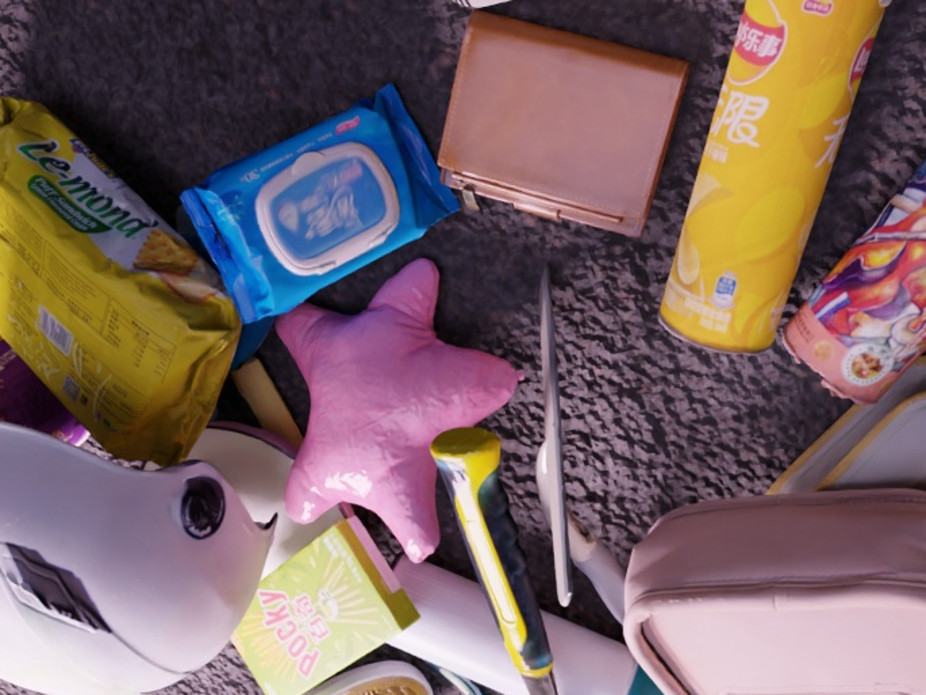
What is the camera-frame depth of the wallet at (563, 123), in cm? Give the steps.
Opposite edges: (448, 103), (665, 155)
Physical size parallel to the image plane ≈ 13.1 cm
Size in the image = √((665 − 448)² + (155 − 103)²) = 223 px
Focal length ≈ 1240 px
Distance = focal length × physical size ÷ size in the image = 1240 × 13.1 ÷ 223 = 72.8 cm
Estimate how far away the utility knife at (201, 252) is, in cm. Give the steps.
Opposite edges: (182, 201), (217, 401)
Physical size parallel to the image plane ≈ 14.4 cm
Size in the image = √((217 − 182)² + (401 − 201)²) = 203 px
Distance = focal length × physical size ÷ size in the image = 1240 × 14.4 ÷ 203 = 88.0 cm
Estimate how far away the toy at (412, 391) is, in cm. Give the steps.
Opposite edges: (418, 258), (416, 562)
Physical size parallel to the image plane ≈ 19.7 cm
Size in the image = √((418 − 416)² + (562 − 258)²) = 304 px
Distance = focal length × physical size ÷ size in the image = 1240 × 19.7 ÷ 304 = 80.4 cm
